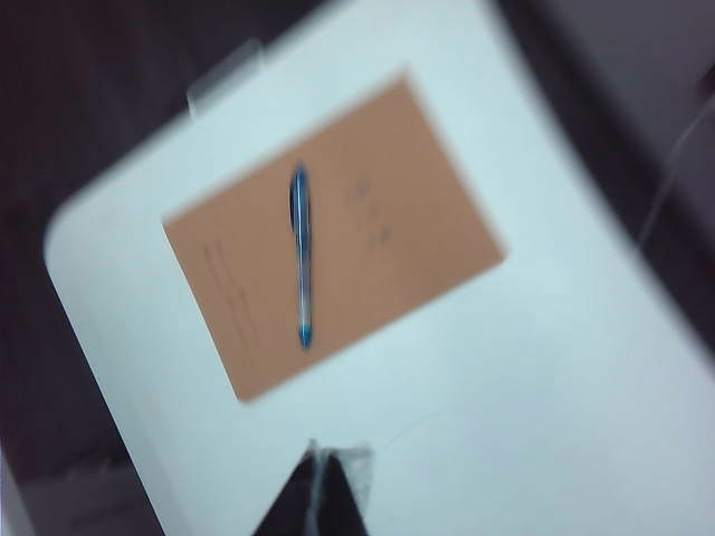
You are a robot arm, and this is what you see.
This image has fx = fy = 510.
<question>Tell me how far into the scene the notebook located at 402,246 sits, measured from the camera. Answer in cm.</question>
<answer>Approx. 42.0 cm.</answer>
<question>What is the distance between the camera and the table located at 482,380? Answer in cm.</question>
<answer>Approx. 40.0 cm.</answer>
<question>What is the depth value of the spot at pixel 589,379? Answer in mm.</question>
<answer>Approx. 385 mm.</answer>
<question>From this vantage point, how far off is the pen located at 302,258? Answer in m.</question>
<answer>Approx. 0.428 m.</answer>
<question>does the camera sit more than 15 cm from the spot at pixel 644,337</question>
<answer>Yes.</answer>
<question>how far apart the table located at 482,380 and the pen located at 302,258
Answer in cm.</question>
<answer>Approx. 17.6 cm.</answer>
